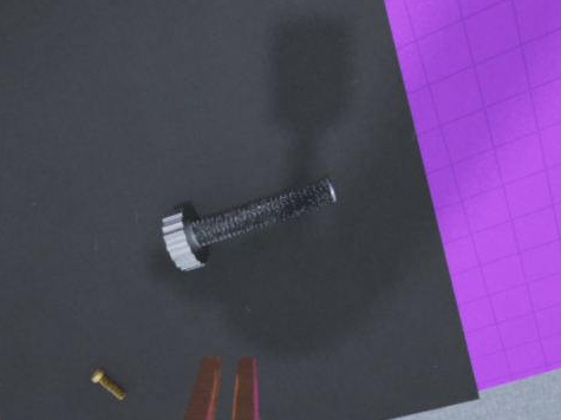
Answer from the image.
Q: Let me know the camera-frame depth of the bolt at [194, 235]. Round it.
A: About 23 cm
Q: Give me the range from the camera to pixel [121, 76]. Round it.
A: About 22 cm
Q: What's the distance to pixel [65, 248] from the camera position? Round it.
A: About 26 cm
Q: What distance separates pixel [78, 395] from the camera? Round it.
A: About 31 cm
